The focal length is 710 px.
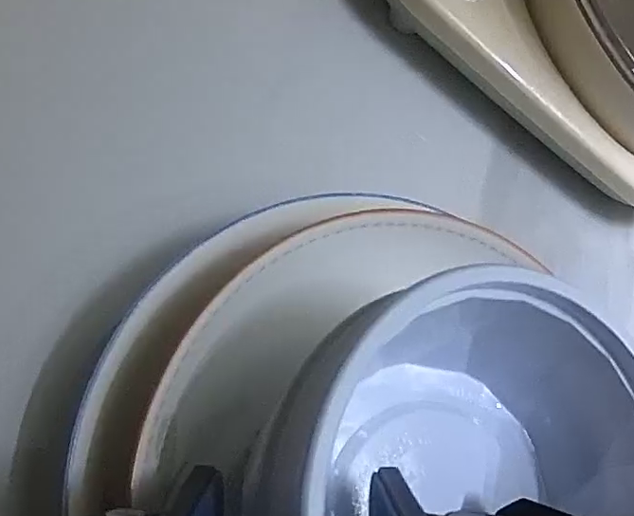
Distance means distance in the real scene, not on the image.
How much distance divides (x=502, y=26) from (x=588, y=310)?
161 millimetres

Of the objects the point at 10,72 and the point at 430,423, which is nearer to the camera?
the point at 430,423

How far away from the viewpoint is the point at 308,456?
12.8 centimetres

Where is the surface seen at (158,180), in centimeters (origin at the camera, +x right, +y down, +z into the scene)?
(-5.4, -2.7, 23.8)

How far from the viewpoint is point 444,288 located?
0.160 meters

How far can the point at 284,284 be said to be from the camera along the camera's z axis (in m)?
0.190

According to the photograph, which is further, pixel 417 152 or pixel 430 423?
pixel 417 152

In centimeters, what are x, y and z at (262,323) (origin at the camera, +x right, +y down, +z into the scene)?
(-1.4, 1.7, 18.6)

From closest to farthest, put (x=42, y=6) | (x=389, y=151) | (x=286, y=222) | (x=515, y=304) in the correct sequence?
1. (x=515, y=304)
2. (x=286, y=222)
3. (x=42, y=6)
4. (x=389, y=151)

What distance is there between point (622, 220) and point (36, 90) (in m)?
0.285

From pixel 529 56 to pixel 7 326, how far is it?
9.25 inches

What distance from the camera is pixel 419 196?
0.287 metres

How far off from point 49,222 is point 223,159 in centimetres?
6.7

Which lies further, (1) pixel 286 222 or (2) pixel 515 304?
(1) pixel 286 222

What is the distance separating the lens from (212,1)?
272mm

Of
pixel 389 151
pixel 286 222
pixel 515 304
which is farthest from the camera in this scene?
pixel 389 151

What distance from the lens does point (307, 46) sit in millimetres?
285

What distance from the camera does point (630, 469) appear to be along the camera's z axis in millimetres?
183

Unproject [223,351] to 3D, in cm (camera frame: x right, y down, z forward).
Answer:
(-2.4, 2.3, 17.8)

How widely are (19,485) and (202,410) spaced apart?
0.068 metres

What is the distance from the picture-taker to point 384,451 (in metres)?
0.184

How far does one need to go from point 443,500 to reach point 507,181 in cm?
17.0

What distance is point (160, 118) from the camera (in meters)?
0.246
